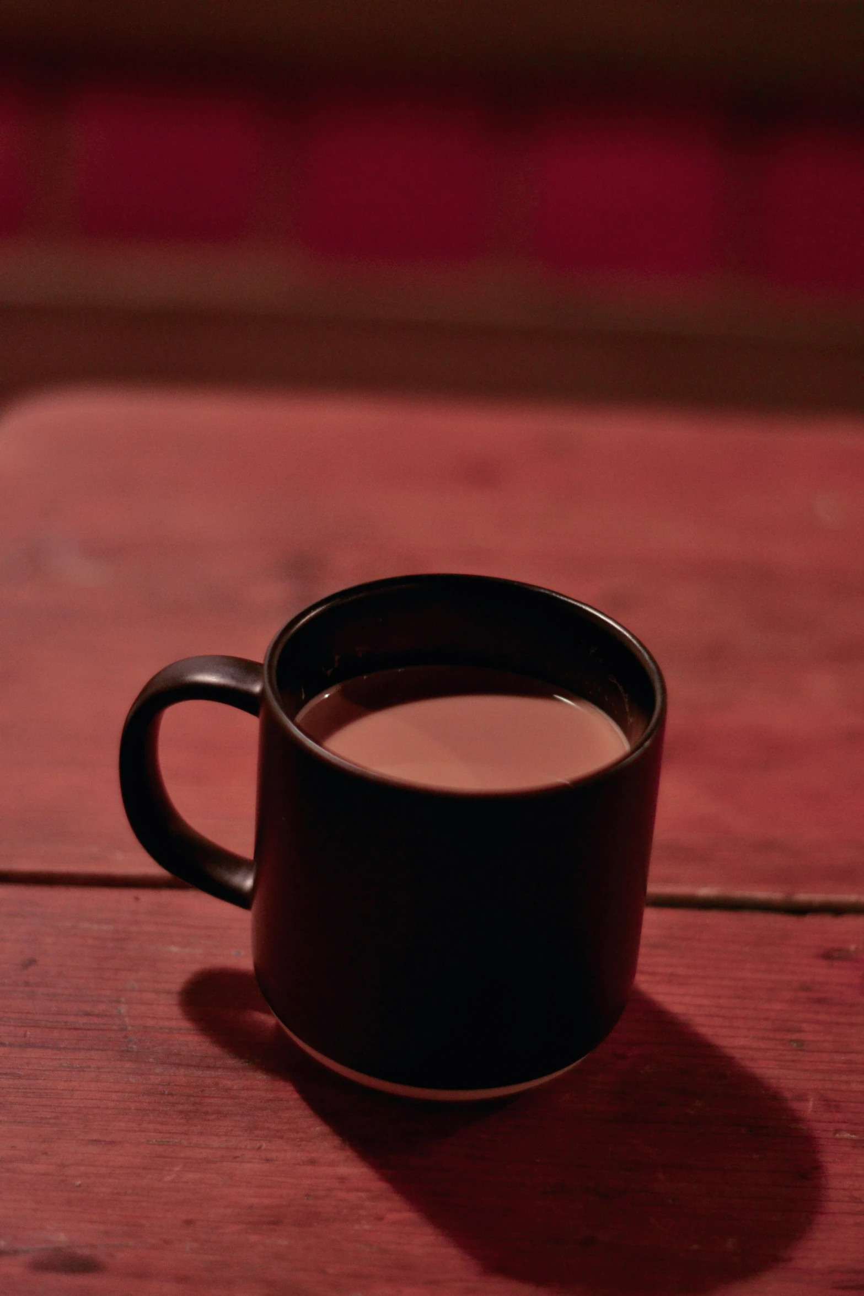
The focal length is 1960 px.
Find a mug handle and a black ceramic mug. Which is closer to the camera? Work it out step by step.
Mug handle: pixel (149, 776), depth: about 44.4 cm
Black ceramic mug: pixel (420, 863), depth: about 39.0 cm
Depths: 39.0 < 44.4
Answer: black ceramic mug
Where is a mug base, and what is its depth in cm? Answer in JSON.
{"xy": [424, 1091], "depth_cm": 41.4}
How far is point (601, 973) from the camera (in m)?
0.417
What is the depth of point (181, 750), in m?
0.565
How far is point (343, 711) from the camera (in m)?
0.465
